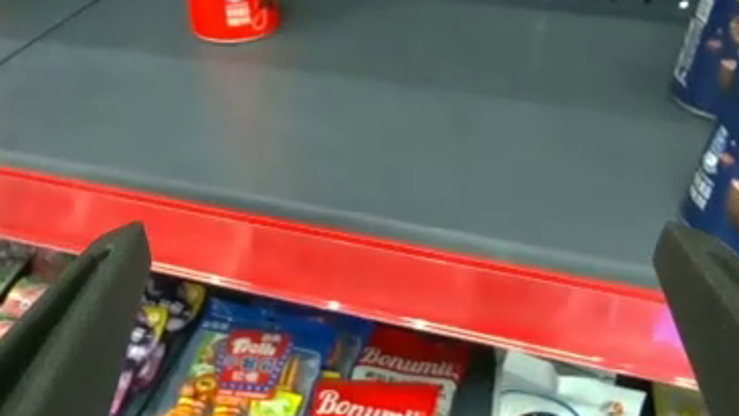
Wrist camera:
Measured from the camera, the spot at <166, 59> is 46.2 centimeters away.
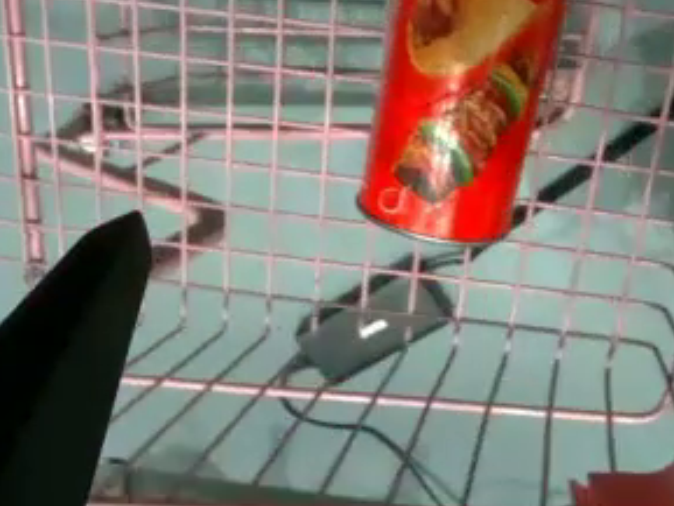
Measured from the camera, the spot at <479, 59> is 27.0 centimeters away.
